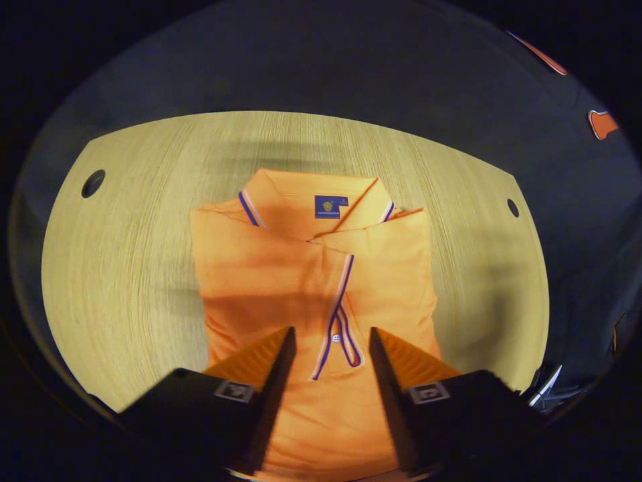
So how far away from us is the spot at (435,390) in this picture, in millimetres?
roughly 59 millimetres
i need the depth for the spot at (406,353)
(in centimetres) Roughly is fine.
roughly 11 centimetres
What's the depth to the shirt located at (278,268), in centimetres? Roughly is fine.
roughly 21 centimetres
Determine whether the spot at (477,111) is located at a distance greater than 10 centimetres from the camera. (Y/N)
Y
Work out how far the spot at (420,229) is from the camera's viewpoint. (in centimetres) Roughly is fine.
roughly 23 centimetres
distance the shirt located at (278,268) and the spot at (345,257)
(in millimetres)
roughly 68 millimetres
